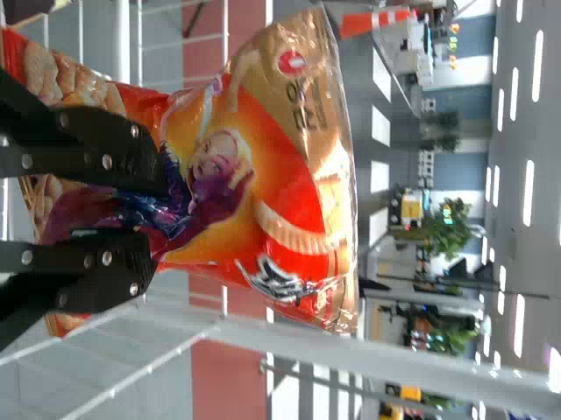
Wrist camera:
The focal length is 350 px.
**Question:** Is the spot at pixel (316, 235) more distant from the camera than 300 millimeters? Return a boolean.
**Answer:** False

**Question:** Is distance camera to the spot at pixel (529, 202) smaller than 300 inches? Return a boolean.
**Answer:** True

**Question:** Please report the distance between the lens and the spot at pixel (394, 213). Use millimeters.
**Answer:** 6070 millimeters

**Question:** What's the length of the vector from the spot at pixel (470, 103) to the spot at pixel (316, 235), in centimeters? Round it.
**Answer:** 651 centimeters

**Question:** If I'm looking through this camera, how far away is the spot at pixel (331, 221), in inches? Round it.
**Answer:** 6 inches

